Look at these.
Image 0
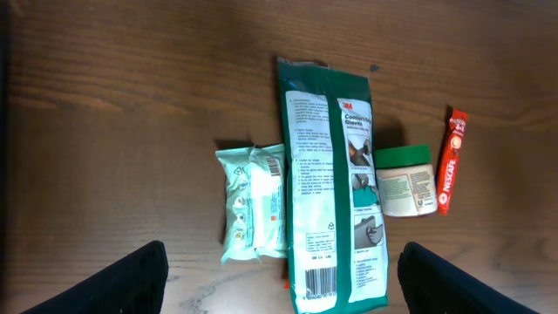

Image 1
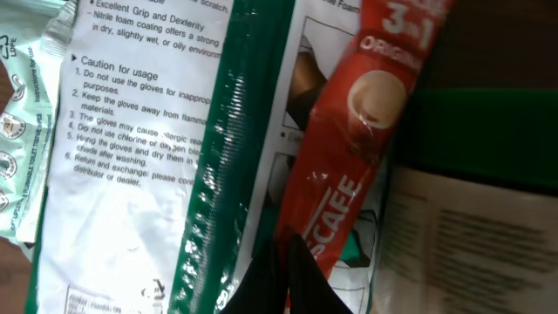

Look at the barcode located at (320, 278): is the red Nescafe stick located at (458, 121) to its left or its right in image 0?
Right
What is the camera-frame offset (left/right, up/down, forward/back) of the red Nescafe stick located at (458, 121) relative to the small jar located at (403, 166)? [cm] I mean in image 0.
11.9 cm to the right, 6.3 cm up, 8.9 cm forward
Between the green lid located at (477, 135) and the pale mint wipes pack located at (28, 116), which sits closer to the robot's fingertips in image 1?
The green lid
